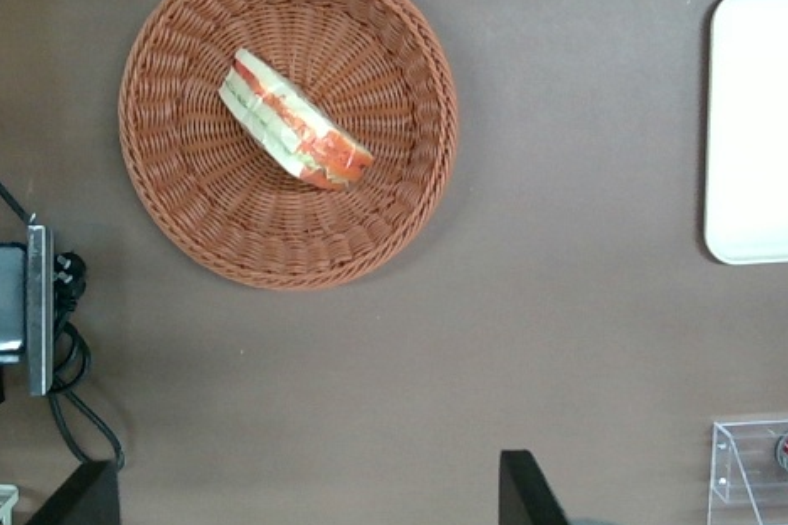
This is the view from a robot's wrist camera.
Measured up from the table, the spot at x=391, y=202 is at 2.5 centimetres.
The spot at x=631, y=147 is 0.0 centimetres above the table.
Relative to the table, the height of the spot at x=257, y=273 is 4.9 centimetres.
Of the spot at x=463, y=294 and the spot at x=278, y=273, the spot at x=463, y=294 is lower.
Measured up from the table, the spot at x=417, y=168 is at 3.1 centimetres.
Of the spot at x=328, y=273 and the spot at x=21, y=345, the spot at x=21, y=345 is higher.
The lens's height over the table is 63.3 centimetres.
